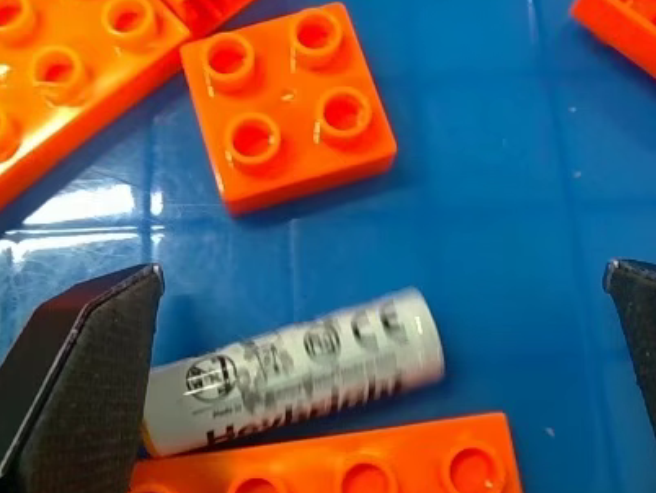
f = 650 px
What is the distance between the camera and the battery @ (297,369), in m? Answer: The camera is 0.098 m from the battery @ (297,369).
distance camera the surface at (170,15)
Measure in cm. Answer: The depth is 11.6 cm.
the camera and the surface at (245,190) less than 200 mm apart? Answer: Yes.
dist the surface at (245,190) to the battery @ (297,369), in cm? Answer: Best guess: 3.1 cm.
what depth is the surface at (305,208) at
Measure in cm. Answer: The depth is 11.5 cm.
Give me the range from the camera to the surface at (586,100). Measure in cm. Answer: The camera is 12.6 cm from the surface at (586,100).
